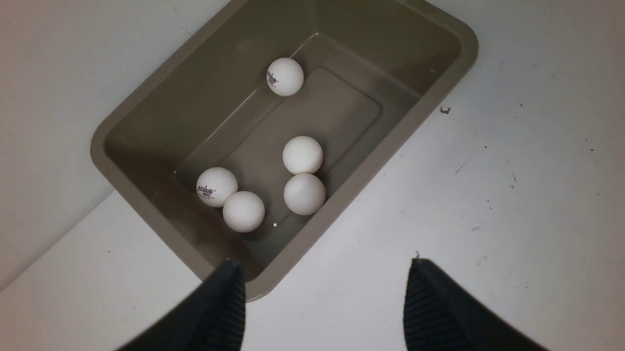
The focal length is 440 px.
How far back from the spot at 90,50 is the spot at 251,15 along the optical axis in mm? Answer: 79 mm
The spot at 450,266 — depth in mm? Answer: 401 mm
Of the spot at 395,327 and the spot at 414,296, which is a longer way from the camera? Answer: the spot at 395,327
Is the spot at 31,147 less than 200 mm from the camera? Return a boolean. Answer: false
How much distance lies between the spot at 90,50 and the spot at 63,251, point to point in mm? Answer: 241 mm
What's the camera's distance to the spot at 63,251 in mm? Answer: 479 mm
